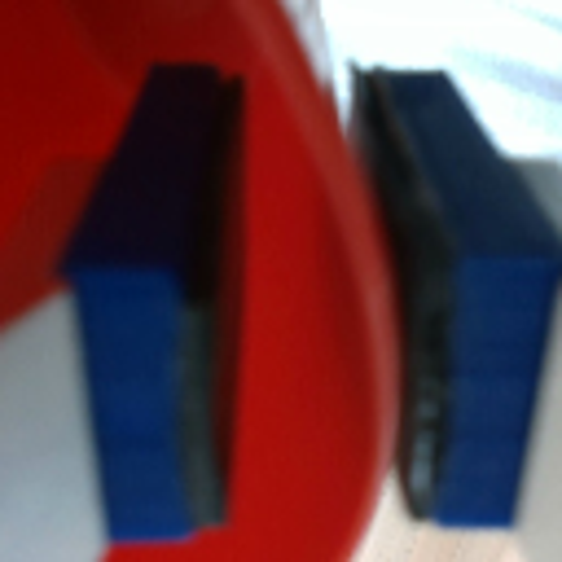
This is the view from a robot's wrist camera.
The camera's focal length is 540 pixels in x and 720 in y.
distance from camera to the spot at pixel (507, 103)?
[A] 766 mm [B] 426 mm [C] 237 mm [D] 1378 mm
[C]

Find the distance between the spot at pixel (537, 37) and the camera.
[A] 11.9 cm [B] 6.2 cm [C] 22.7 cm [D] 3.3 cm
[C]

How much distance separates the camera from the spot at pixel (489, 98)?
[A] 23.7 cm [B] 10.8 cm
[A]

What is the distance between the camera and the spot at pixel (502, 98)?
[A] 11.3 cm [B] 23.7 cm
[B]

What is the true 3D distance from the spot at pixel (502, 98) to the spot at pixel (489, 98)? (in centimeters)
0.6 cm

